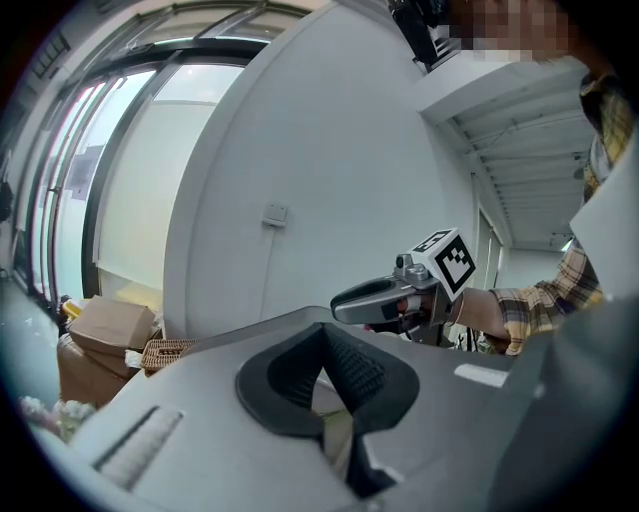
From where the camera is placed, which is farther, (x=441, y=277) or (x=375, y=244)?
(x=375, y=244)

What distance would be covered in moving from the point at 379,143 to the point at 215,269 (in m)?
0.988

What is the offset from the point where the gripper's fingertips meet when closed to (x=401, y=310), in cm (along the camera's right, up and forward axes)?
(9.4, -1.9, 6.2)

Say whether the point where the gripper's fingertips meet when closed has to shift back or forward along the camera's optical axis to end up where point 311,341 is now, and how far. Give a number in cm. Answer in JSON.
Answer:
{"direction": "back", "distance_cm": 2.1}

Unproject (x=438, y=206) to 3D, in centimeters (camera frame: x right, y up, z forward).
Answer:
(85.4, 34.3, 91.0)

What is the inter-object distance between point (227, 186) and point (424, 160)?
3.943ft

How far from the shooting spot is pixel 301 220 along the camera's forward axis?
575mm

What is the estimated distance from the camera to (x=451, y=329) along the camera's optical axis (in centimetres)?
119.6

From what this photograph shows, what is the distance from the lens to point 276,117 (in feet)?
1.639

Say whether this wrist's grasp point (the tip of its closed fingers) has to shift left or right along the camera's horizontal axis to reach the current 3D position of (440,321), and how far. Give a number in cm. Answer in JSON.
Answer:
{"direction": "right", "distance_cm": 16.3}

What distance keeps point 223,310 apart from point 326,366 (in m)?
0.555

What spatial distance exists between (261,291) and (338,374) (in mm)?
518

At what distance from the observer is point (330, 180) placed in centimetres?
60.7

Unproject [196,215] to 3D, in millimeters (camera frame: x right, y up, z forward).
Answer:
(-440, 134, 432)

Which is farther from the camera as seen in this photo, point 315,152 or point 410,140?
point 410,140

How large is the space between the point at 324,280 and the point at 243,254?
1.107 ft

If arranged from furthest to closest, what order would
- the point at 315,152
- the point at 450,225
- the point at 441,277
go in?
the point at 450,225, the point at 315,152, the point at 441,277

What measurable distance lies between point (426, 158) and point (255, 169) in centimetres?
112.6

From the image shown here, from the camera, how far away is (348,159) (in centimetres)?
63.0

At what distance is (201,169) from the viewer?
1.343ft

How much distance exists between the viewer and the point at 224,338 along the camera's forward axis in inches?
7.91

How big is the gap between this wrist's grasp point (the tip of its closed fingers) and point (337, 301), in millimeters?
87

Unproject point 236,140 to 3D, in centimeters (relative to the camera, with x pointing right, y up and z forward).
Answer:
(-33.1, 43.9, 45.7)

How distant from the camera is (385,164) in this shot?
709mm

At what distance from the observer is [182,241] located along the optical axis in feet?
1.329

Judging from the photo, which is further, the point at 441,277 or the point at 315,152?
the point at 315,152

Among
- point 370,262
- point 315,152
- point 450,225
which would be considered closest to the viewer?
point 315,152
